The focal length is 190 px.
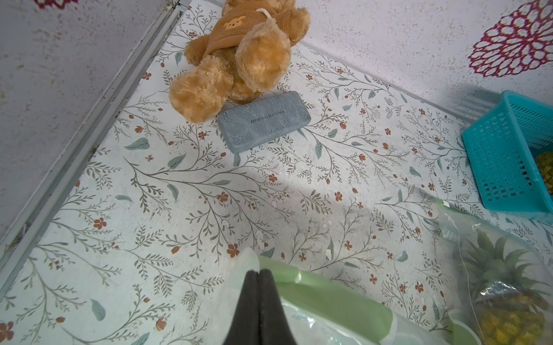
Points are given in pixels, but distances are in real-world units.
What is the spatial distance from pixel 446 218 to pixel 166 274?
1.618 ft

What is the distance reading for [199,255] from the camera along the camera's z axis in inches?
10.66

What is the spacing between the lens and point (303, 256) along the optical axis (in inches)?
12.03

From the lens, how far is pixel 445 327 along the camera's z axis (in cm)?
32.4

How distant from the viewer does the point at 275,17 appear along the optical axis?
0.305 meters

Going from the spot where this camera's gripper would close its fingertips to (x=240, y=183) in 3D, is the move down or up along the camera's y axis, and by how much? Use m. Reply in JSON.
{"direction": "up", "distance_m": 0.030}

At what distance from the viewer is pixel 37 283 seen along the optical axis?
0.741ft

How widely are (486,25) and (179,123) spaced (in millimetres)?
621

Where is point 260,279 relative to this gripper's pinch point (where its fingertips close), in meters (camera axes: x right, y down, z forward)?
(-0.001, -0.006, -0.011)

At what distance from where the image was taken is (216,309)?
0.824 ft

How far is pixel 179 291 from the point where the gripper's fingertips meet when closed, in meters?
0.214

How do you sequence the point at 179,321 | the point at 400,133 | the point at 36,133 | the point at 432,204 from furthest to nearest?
1. the point at 400,133
2. the point at 432,204
3. the point at 36,133
4. the point at 179,321

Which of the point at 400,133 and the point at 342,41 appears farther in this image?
the point at 342,41

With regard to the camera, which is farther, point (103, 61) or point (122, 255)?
point (103, 61)

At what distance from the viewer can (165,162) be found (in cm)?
30.5

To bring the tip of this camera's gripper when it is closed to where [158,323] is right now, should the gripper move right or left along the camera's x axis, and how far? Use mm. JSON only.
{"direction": "left", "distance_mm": 128}

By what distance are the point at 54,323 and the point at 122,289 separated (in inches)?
2.80

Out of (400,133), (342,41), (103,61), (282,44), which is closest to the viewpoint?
(282,44)

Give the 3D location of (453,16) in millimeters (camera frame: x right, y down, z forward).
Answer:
(381, -289, 385)

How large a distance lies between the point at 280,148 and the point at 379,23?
35.8 cm

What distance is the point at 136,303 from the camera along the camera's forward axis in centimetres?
23.8

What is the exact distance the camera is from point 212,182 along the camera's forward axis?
0.310 metres

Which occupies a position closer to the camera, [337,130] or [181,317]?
[181,317]

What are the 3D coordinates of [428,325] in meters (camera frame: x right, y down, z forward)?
(0.274, 0.240, 0.319)

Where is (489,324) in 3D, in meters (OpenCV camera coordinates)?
(0.352, 0.223, 0.300)

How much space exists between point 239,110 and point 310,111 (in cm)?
16.2

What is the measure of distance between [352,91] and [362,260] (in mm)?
343
